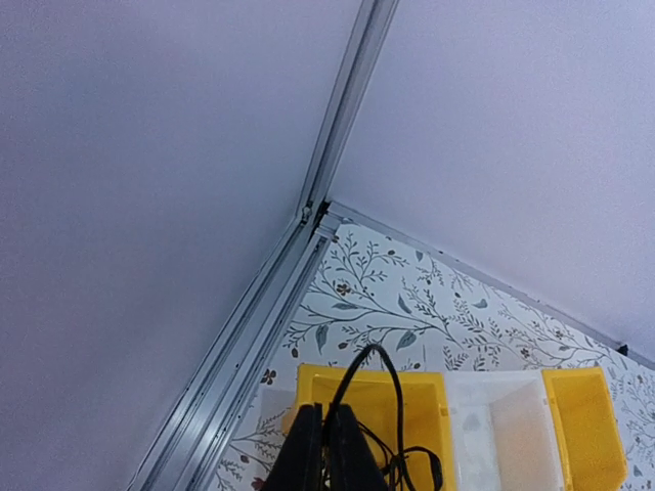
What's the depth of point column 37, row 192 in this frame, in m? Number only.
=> 0.076
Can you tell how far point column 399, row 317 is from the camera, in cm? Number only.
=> 38.1
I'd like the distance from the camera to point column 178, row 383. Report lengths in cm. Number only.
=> 28.9
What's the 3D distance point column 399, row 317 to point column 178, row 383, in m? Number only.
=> 0.244
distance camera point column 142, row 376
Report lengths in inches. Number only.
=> 8.0
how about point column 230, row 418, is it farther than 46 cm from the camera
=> No
